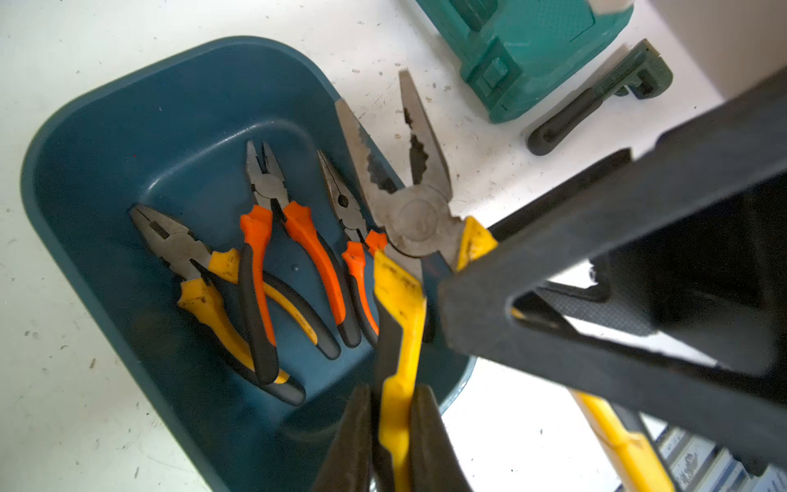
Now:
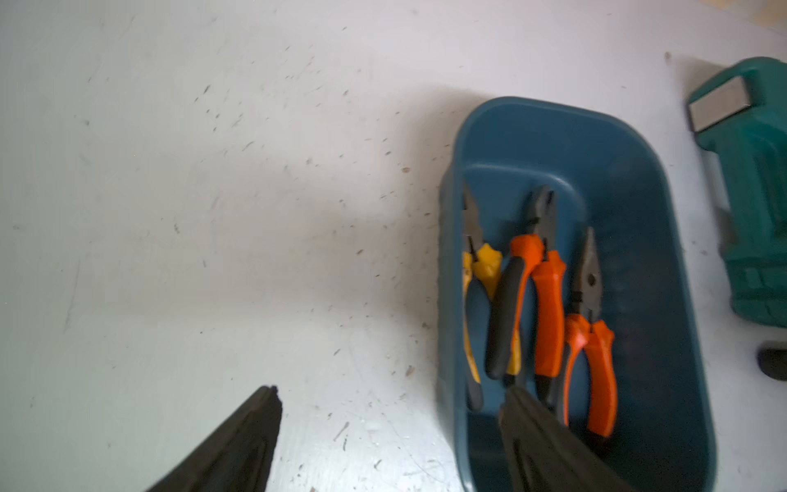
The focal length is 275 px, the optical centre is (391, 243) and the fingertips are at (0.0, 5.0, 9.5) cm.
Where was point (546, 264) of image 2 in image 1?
[288, 222]
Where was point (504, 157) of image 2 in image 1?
[182, 146]
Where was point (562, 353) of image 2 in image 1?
[346, 290]
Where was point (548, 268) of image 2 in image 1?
[291, 225]
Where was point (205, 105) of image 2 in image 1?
out of view
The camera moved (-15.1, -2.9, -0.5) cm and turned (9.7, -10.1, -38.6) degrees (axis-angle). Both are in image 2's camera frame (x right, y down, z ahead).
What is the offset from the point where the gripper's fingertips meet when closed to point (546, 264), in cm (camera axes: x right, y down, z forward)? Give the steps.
In image 1: (288, 222)
Lens distortion: small
With the camera's turn undone = (288, 222) rotated by (-9.7, 10.1, 38.6) degrees = (357, 224)
Disparity in x = 357 - 546 = -189 px
Pixels from centre = 357 - 391 = -34 px
Depth = (focal length × move right - pixels from centre × move ahead) / disparity = (275 × (-15.1) - (-34) × (-0.5)) / (-189) = (-4152.5 - 17) / (-189) = -4169.5 / (-189) = 22.1 cm
Right of the camera ≈ 12.4 cm
Down from the camera ≈ 1.5 cm
Offset = (right, down, depth) - fingertips = (12.4, 1.5, 22.1) - (0.0, 5.0, 9.5) = (12.4, -3.5, 12.6) cm
Between the fingers? no
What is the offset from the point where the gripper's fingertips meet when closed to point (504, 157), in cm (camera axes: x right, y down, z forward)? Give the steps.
In image 1: (182, 146)
Lens distortion: small
With the camera's turn undone = (182, 146) rotated by (-9.7, 10.1, 38.6) degrees = (331, 121)
Disparity in x = 331 - 504 = -173 px
Pixels from centre = 331 - 391 = -60 px
Depth = (focal length × move right - pixels from centre × move ahead) / disparity = (275 × (-15.1) - (-60) × (-0.5)) / (-173) = (-4152.5 - 30) / (-173) = -4182.5 / (-173) = 24.2 cm
Right of the camera ≈ 9.9 cm
Down from the camera ≈ -7.1 cm
Offset = (right, down, depth) - fingertips = (9.9, -7.1, 24.2) - (0.0, 5.0, 9.5) = (9.9, -12.1, 14.7) cm
Between the fingers? no
